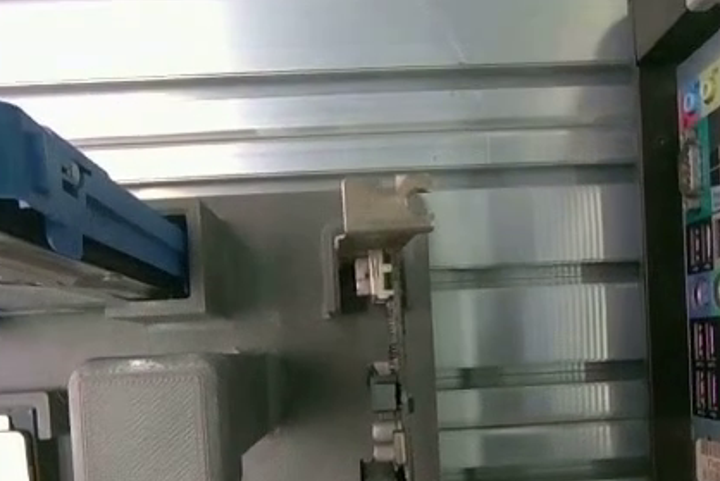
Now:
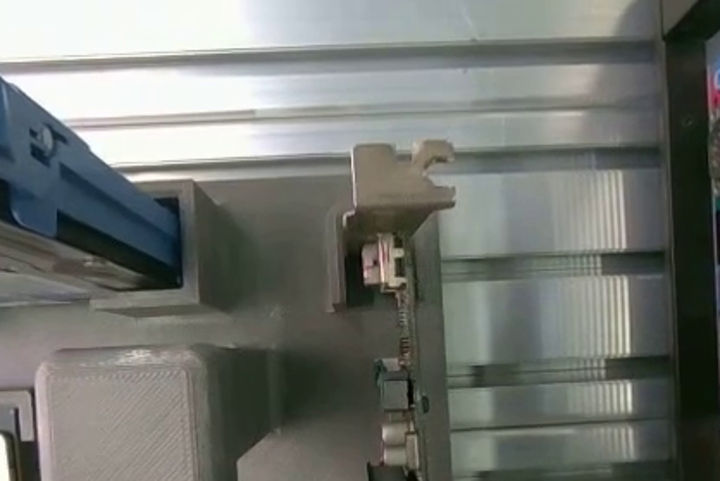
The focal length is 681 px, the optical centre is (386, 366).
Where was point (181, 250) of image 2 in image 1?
[188, 263]
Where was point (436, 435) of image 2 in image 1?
[422, 433]
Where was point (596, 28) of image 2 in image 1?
[576, 52]
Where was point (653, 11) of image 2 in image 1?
[628, 37]
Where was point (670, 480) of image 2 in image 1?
[645, 476]
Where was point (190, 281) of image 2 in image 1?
[196, 292]
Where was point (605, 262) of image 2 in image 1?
[584, 272]
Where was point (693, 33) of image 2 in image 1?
[664, 59]
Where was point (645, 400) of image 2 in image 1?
[621, 401]
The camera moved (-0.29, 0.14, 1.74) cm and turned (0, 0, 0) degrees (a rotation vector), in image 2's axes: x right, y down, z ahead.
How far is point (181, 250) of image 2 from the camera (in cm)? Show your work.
Match in image 1: (188, 263)
Lens distortion: small
Without the rotation = (188, 263) rotated by (0, 0, 0) degrees = (188, 263)
Parallax in y = 263 - 250 = 13 px
Pixels from centre = 263 - 366 = -103 px
Depth = (focal length · move down - pixels from centre · move ahead) / parallax = (681 · 0.14 - (-103) · 1.74) / 13 = (95.34 - (-179.22)) / 13 = 274.56 / 13 = 21.1 cm
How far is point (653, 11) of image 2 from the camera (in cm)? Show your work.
Match in image 1: (628, 37)
Lens distortion: small
Without the rotation = (628, 37) rotated by (0, 0, 0) degrees = (628, 37)
Parallax in y = 37 - 11 = 26 px
Pixels from centre = 37 - 366 = -329 px
Depth = (focal length · move down - pixels from centre · move ahead) / parallax = (681 · 0.14 - (-329) · 1.74) / 26 = (95.34 - (-572.46)) / 26 = 667.8 / 26 = 25.7 cm
